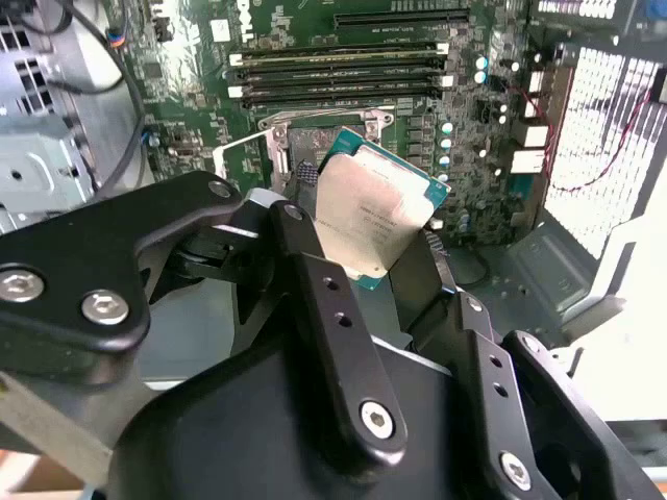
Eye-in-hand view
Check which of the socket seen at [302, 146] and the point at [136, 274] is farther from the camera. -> The socket seen at [302, 146].
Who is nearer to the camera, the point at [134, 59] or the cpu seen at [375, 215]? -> The cpu seen at [375, 215].
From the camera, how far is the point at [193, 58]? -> 291 millimetres.
